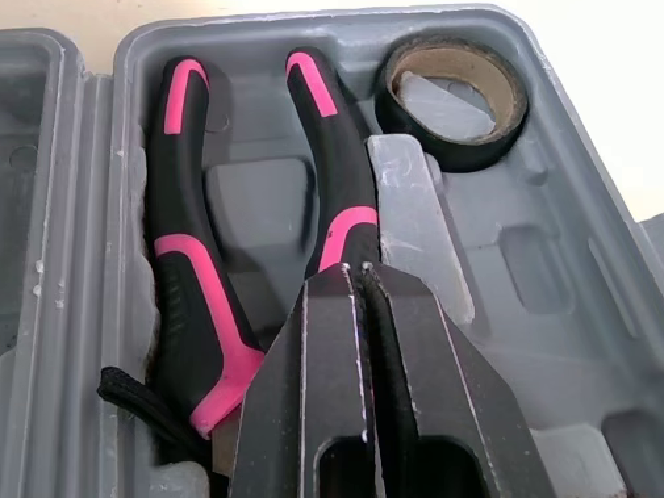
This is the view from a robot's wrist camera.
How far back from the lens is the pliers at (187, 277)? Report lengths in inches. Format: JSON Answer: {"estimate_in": 4.2}
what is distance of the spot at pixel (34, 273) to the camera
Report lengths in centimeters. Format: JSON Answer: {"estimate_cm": 9.9}
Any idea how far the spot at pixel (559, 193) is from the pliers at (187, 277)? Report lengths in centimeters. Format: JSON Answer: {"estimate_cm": 9.2}
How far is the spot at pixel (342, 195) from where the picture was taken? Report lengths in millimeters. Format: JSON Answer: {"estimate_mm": 119}
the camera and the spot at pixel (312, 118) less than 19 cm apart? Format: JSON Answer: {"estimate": true}
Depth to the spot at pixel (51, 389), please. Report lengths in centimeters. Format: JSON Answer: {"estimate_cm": 9.0}
